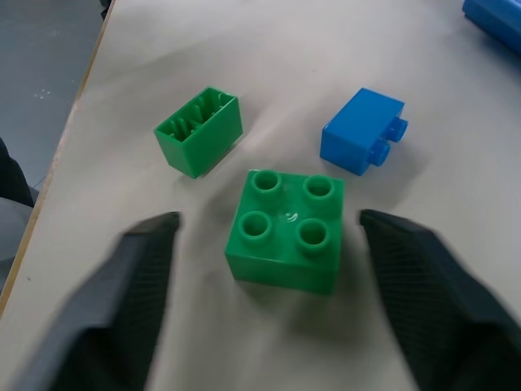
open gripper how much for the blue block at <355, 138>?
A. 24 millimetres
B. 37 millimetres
A.

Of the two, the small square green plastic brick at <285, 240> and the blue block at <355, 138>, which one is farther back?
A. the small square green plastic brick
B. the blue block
B.

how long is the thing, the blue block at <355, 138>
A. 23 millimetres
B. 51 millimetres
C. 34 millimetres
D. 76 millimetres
C.

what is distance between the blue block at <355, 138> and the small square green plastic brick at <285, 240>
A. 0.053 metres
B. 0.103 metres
A.

